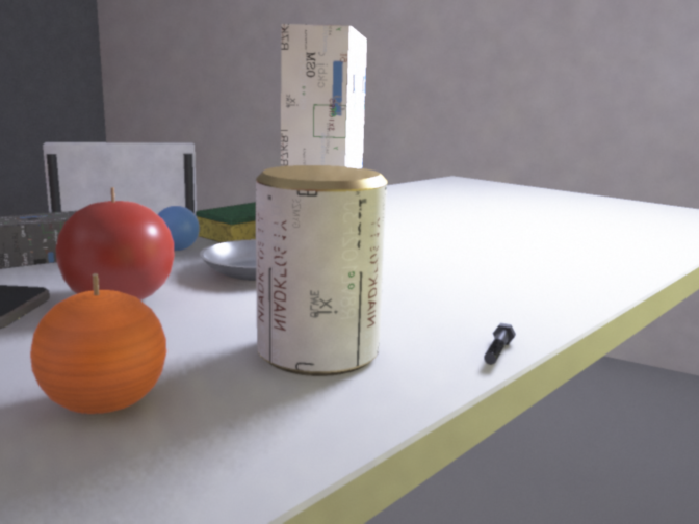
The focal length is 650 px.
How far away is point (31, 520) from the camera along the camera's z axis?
238mm

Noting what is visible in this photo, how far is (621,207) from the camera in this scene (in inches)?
36.49

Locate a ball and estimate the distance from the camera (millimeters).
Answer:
(180, 226), 596 millimeters

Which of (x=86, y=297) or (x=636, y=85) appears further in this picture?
(x=636, y=85)

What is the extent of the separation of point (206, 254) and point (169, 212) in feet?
0.258

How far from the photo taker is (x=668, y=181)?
94.34 inches

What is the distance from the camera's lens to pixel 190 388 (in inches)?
13.56

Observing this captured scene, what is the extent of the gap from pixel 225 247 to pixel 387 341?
218 millimetres

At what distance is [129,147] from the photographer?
189.3 cm

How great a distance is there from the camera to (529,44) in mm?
2521

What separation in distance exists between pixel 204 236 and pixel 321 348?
0.348 meters

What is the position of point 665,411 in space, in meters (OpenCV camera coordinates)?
(1.064, 0.504, 2.205)

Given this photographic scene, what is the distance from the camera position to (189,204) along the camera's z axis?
1973mm

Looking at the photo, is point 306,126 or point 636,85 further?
point 636,85

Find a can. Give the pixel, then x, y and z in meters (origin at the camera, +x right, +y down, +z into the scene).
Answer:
(319, 267), at (-0.016, 0.003, 0.343)

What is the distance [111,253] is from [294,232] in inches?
6.10

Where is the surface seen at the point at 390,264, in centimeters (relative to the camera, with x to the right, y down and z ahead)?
(3.7, 0.2, 59.5)

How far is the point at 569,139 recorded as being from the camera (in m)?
2.528

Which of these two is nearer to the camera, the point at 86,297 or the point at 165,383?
the point at 86,297

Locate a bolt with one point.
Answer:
[500,339]
